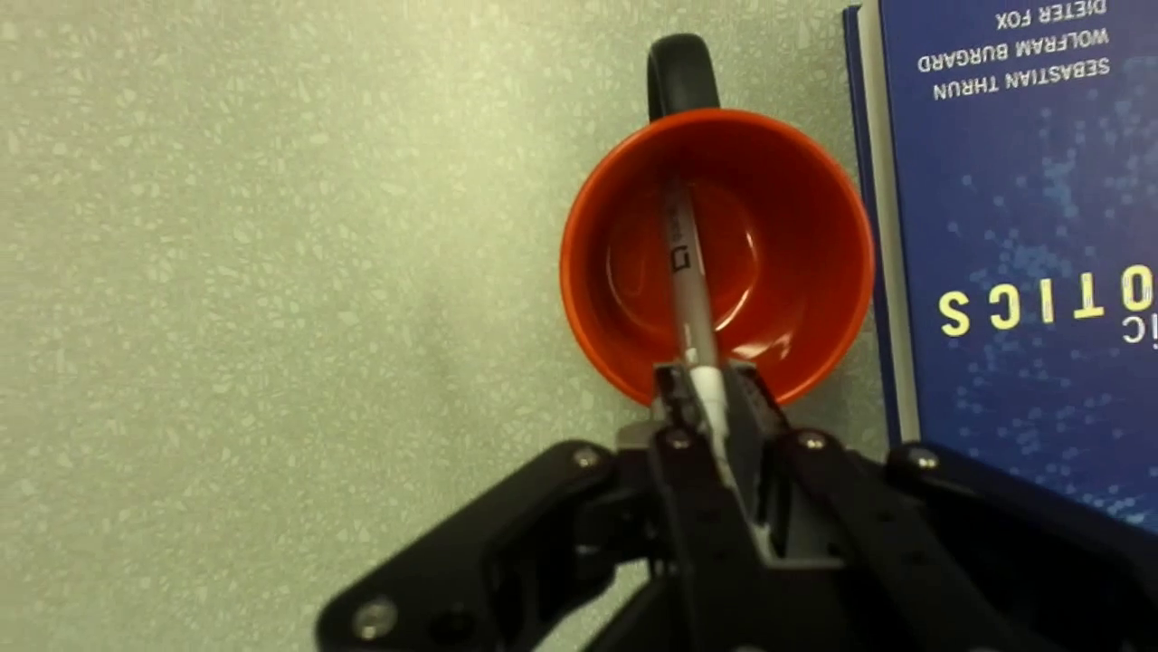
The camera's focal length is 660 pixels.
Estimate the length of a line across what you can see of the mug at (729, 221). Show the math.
Actual span ≈ 8.5 cm
Edges: (597, 370), (806, 137)
Apparent span = √((806 − 597)² + (370 − 137)²) = 313 px
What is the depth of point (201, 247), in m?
0.28
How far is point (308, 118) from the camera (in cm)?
27.1
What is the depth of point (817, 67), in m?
0.26
